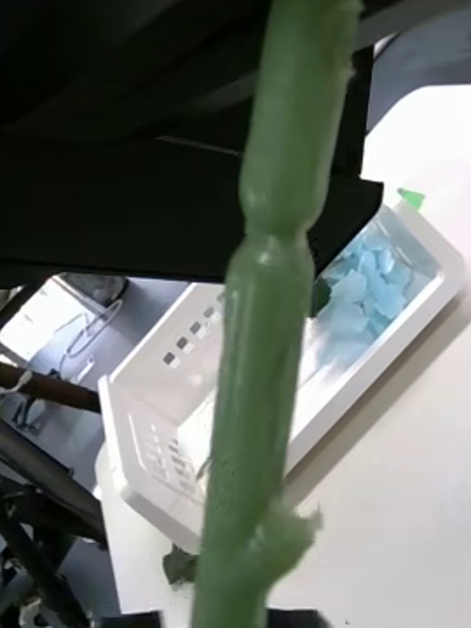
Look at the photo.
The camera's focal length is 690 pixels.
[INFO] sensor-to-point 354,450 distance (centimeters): 61.5
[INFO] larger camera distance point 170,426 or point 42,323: point 42,323
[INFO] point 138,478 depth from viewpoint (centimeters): 65.2
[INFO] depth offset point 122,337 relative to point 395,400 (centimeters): 306.6
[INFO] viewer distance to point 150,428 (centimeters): 79.3
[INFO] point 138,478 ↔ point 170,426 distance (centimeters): 19.1
